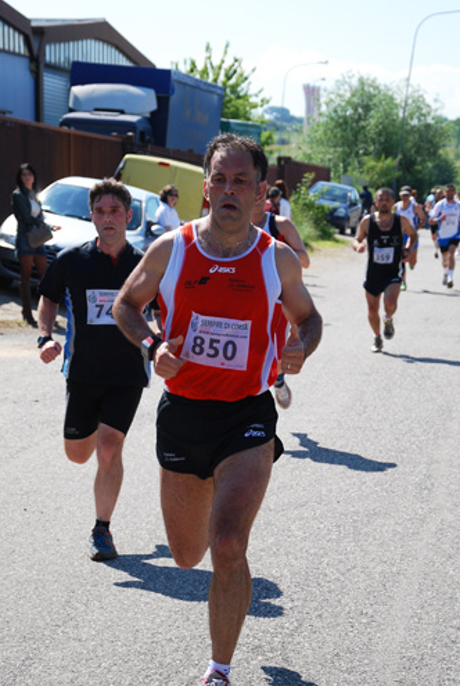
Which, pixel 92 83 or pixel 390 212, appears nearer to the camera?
pixel 390 212

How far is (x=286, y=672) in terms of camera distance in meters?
4.26

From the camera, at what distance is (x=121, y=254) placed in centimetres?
592

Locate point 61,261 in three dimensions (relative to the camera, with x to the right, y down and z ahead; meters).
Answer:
(-0.93, -0.45, 5.91)

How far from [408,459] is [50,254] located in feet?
28.1

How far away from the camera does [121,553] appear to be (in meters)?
5.72

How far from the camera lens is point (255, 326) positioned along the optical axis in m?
4.08

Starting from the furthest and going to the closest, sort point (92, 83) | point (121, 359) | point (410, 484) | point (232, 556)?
point (92, 83)
point (410, 484)
point (121, 359)
point (232, 556)

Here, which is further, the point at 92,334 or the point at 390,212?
the point at 390,212

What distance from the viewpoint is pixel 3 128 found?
1871cm

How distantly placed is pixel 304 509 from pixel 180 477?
255 centimetres

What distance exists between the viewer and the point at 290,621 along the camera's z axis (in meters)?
4.82

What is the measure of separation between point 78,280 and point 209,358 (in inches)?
77.4

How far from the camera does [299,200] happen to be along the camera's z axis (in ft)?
119

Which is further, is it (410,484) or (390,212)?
(390,212)

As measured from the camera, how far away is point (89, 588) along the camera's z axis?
16.8 feet

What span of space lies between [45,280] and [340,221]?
33628 millimetres

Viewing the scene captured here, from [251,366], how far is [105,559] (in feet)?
6.41

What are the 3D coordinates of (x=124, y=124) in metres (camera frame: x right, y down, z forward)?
(-2.50, -5.17, 25.25)

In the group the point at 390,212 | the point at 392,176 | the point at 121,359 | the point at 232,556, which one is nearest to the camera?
the point at 232,556

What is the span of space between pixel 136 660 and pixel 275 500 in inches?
103

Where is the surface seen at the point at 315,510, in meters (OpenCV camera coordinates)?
(0.53, 1.04, 6.61)

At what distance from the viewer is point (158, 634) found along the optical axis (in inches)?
181
